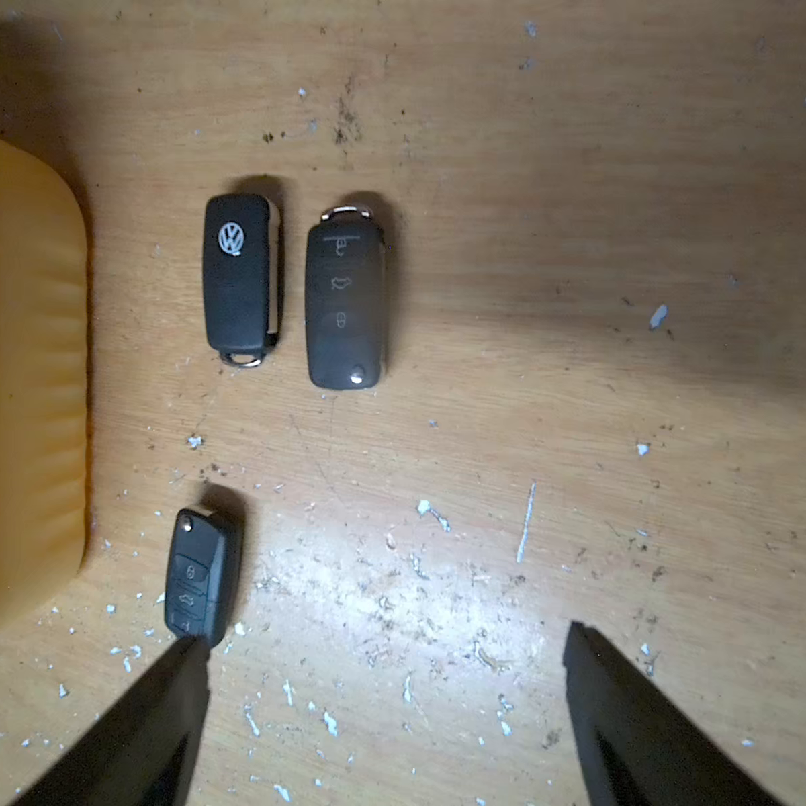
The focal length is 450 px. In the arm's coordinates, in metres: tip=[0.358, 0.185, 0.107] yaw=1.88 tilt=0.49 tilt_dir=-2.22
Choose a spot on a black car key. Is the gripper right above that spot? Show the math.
Black car key: at (343, 244)
Where the gripper would land: (446, 513)
Offset right in the picture: about -0.039 m
Offset up in the picture: about 0.101 m
Picture right, in the arm's axes = (cos(yaw), sin(yaw)) = (cos(1.88), sin(1.88)) = (-0.304, 0.953)
Picture up, in the arm's axes = (-sin(yaw), cos(yaw)) = (-0.953, -0.304)
Move = offset right * picture right + offset up * picture up = -0.039 * (-0.304, 0.953) + 0.101 * (-0.953, -0.304) = (-0.084, -0.068) m
Goal = tip + move = (0.358, 0.185) + (-0.084, -0.068) = (0.274, 0.117) m
Distance to move = sqrt((-0.084)^2 + (-0.068)^2) = 0.108 m
Lined up (within 0.02 m)? 0.108 >= 0.02, so no
